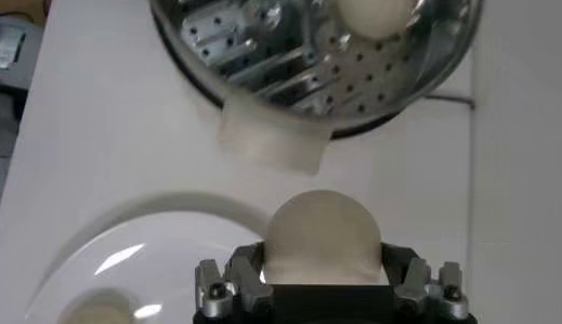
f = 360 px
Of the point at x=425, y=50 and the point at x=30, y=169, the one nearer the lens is the point at x=425, y=50.
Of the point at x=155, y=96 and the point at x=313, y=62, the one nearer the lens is the point at x=313, y=62.
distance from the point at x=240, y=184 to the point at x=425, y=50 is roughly two hundred sixty-six millimetres
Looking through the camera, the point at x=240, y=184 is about four hundred sixty-three millimetres away.
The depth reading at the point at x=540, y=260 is three hundred sixty-six millimetres.
